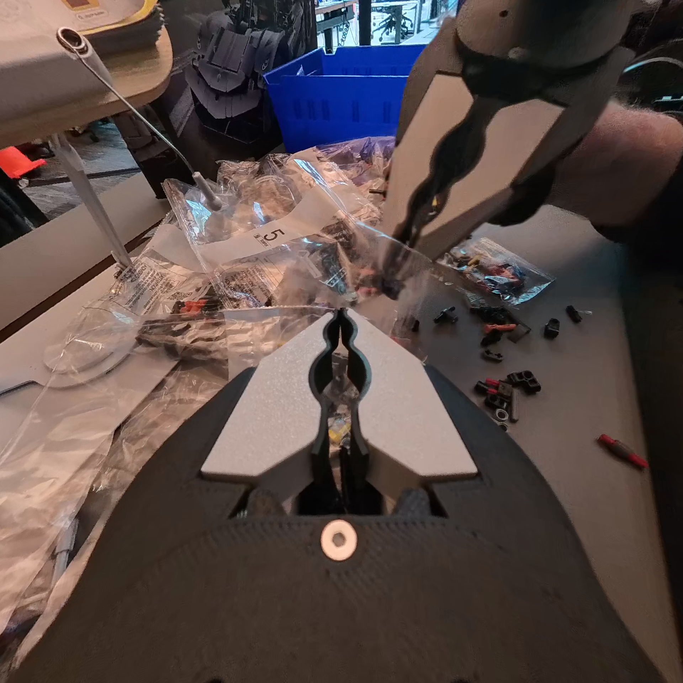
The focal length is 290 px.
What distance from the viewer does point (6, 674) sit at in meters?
0.121

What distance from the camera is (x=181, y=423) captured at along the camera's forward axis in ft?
0.656

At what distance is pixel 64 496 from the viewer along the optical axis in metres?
0.160

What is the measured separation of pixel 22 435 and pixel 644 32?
6.555ft

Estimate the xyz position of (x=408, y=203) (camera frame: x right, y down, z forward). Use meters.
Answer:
(0.033, -0.067, 0.140)

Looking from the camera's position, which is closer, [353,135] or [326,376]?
[326,376]

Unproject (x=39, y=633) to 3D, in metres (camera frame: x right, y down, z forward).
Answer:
(-0.134, 0.129, 0.127)

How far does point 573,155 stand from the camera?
7.36 inches

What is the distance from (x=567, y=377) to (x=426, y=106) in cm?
19.9

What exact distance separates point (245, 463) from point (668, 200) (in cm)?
32.4

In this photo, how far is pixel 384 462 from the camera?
67 mm

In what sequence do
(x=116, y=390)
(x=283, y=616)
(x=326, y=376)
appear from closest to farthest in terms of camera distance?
(x=283, y=616)
(x=326, y=376)
(x=116, y=390)

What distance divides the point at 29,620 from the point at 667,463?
1.093ft

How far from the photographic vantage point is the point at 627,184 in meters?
0.203

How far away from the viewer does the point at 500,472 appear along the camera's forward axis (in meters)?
0.064

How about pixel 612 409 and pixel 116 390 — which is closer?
pixel 612 409

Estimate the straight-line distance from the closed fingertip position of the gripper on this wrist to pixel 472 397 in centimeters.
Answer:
12.1

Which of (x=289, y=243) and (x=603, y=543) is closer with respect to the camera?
(x=603, y=543)

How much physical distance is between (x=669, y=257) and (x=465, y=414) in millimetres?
316

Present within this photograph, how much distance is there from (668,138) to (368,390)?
275 mm

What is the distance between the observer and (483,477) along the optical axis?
0.207ft

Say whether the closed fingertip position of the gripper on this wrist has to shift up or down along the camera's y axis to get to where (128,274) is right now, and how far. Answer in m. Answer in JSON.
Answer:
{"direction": "up", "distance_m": 0.045}

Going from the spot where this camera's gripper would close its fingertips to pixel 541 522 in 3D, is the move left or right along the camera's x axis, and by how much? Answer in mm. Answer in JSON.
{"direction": "right", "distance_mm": 38}

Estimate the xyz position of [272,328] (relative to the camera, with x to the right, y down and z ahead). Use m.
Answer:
(-0.053, -0.010, 0.221)

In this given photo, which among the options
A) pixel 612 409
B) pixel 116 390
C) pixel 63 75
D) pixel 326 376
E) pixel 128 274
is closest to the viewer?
pixel 326 376

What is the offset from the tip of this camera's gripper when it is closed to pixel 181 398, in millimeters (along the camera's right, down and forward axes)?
(-118, 57, 60)

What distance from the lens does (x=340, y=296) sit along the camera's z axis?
0.260 meters
